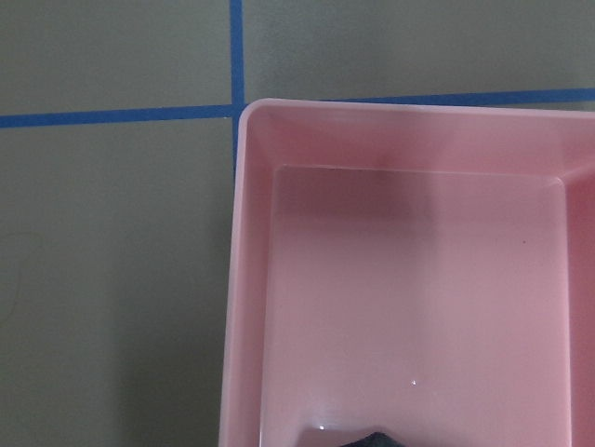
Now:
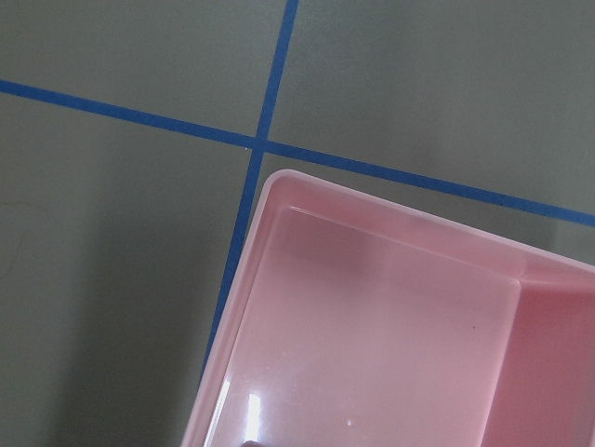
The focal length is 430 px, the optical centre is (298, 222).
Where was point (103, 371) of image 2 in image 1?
[135, 389]
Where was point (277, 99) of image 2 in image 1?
[245, 59]
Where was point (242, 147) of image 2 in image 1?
[221, 118]
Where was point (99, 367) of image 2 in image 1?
[129, 386]
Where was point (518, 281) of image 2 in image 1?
[559, 178]
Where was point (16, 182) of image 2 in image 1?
[1, 216]
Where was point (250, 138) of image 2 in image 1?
[227, 106]
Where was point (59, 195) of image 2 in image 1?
[46, 217]
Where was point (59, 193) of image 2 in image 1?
[46, 215]
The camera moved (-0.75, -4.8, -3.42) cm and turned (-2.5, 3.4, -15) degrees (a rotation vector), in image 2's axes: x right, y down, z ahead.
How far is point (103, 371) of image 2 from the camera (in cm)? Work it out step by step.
In image 1: (135, 389)
Lens distortion: small
Without the rotation = (135, 389) rotated by (2.5, -3.4, 15) degrees = (72, 321)
Shift in y = 321 - 371 = -50 px
Pixels from centre = 321 - 222 = 99 px
Depth = (focal length * move down - pixels from centre * move ahead) / shift = (430 * (-4.8) - 99 * (-3.42)) / (-50) = (-2064 - (-338.58)) / (-50) = -1725.42 / (-50) = 34.5 cm
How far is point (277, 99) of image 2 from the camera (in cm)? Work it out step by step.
In image 1: (245, 59)
Lens distortion: small
Without the rotation = (245, 59) rotated by (2.5, -3.4, 15) degrees = (266, 24)
Shift in y = 24 - 99 = -75 px
Pixels from centre = 24 - 222 = -198 px
Depth = (focal length * move down - pixels from centre * move ahead) / shift = (430 * (-4.8) - (-198) * (-3.42)) / (-75) = (-2064 - 677.16) / (-75) = -2741.16 / (-75) = 36.5 cm
